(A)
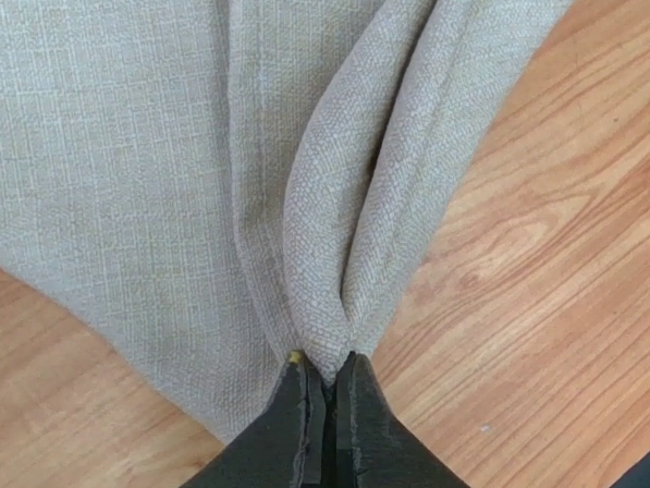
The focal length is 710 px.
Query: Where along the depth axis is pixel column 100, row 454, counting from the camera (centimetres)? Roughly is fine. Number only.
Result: 18
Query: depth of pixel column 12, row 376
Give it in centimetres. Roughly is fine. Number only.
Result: 18
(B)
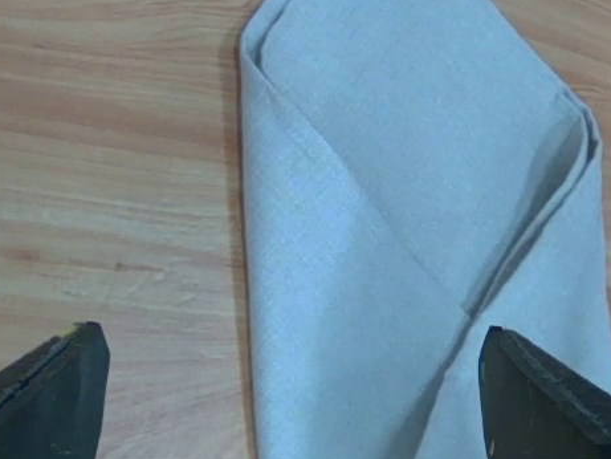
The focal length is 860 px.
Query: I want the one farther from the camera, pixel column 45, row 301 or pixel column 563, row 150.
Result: pixel column 563, row 150
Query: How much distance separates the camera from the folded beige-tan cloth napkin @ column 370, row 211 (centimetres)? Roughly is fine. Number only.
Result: 41
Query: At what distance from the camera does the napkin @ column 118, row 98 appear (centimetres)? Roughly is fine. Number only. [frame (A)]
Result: 18
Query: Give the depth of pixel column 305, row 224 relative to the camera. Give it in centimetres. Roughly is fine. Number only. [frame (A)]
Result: 14
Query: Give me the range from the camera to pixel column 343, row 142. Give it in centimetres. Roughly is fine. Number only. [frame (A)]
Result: 15
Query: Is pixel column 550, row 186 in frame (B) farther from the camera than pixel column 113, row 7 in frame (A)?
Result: Yep
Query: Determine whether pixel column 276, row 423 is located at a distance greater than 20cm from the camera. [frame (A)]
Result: Nope
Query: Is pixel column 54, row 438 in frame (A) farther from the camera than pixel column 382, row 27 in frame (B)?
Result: Nope
